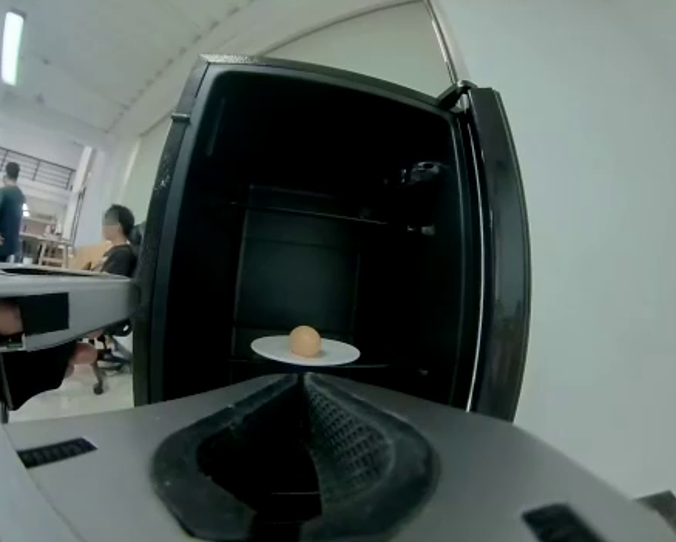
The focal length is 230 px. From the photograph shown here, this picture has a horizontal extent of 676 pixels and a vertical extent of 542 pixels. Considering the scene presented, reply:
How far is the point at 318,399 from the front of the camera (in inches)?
3.75

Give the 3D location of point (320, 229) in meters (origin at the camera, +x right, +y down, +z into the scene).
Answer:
(-0.034, -0.083, 0.460)

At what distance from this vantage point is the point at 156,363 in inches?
6.39

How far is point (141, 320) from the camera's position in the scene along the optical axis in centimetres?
16.5

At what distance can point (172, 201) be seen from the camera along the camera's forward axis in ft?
0.627

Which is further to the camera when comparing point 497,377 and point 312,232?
point 312,232

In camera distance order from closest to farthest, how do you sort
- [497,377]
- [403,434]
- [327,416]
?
[403,434]
[327,416]
[497,377]

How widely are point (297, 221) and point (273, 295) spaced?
15.1 centimetres

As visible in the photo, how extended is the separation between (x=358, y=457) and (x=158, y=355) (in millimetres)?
191

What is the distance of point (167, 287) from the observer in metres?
0.183

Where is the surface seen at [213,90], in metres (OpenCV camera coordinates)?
(-0.152, -0.233, 0.222)

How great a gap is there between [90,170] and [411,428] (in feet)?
14.951

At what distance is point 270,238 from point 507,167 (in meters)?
0.389

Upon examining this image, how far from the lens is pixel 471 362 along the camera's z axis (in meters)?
0.267

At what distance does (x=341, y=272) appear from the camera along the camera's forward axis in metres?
0.463

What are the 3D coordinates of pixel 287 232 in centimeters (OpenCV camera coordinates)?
(-9.5, -7.4, 43.3)

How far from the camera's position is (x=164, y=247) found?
18.5cm

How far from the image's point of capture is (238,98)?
0.253 m

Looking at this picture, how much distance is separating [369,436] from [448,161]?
347 millimetres

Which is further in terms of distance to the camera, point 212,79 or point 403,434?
point 212,79

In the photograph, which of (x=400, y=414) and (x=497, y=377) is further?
(x=497, y=377)

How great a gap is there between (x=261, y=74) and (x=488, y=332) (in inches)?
16.66

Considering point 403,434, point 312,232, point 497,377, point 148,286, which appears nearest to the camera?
point 403,434
